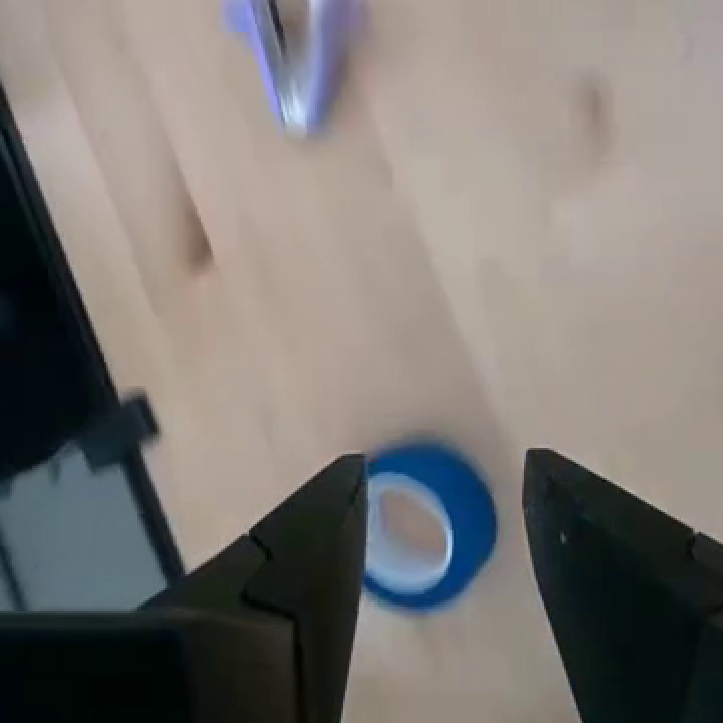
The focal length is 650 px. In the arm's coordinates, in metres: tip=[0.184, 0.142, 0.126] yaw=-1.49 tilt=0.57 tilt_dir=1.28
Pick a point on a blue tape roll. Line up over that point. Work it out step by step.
Blue tape roll: at (420, 470)
Where the gripper would land: (611, 367)
Offset right in the picture ≈ -0.060 m
Offset up in the picture ≈ -0.040 m
Picture right, in the arm's axes = (cos(yaw), sin(yaw)) = (cos(-1.49), sin(-1.49)) = (0.081, -0.997)
Picture up, in the arm's axes = (-sin(yaw), cos(yaw)) = (0.997, 0.081)
Move = offset right × picture right + offset up × picture up = -0.060 × (0.081, -0.997) + (-0.040) × (0.997, 0.081) = (-0.045, 0.057) m
Goal = tip + move = (0.184, 0.142) + (-0.045, 0.057) = (0.139, 0.199) m
Distance to move = √((-0.045)² + 0.057²) = 0.073 m
Lined up before moving (within 0.02 m)? 0.073 ≥ 0.02, so no
